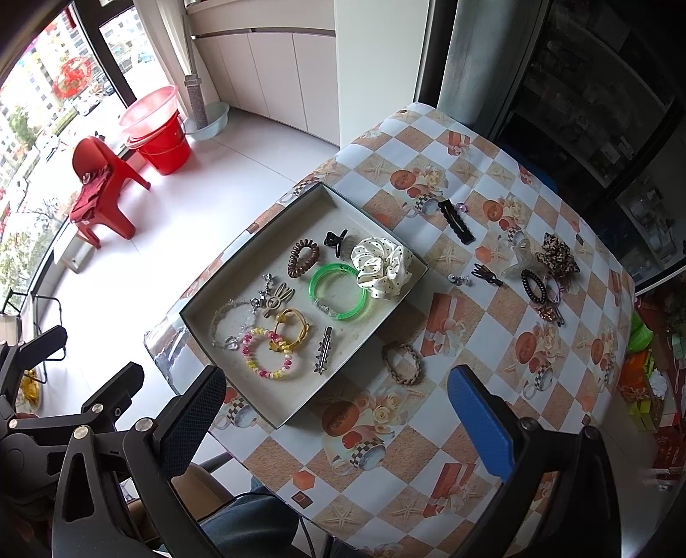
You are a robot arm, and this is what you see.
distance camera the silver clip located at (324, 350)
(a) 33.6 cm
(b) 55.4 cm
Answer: a
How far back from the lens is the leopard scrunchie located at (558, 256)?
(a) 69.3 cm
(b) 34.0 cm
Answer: b
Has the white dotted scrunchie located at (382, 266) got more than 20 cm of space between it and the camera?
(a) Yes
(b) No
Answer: a
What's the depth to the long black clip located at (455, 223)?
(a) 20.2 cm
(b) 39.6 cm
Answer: b
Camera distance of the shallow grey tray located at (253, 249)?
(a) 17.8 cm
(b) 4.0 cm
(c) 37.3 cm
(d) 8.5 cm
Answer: c
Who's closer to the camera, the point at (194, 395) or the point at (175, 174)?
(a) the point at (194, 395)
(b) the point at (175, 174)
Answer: a
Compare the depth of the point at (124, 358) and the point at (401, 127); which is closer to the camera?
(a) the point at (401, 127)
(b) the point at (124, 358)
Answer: a
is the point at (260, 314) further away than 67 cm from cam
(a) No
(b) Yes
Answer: a
